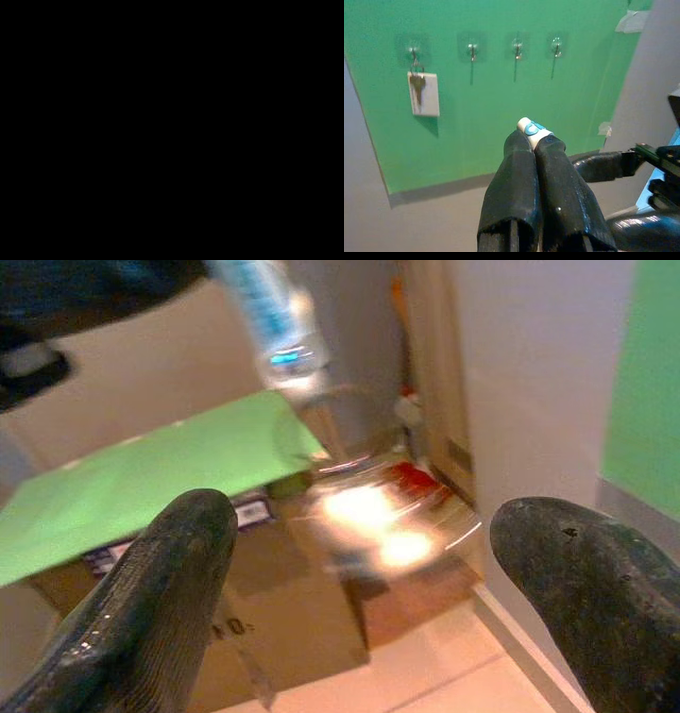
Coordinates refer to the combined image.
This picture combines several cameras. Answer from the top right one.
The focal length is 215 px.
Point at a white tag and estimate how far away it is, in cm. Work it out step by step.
Location: (423, 94)
Edges: (409, 95), (438, 93)
Apparent size = √((438 - 409)² + (95 - 93)²) = 29 px
Actual size ≈ 4.8 cm
Depth = focal length × actual size / apparent size = 215 × 4.8 / 29 = 35.6 cm
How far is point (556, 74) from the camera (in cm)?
49.0
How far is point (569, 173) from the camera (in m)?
0.066
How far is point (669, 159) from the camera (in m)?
0.166
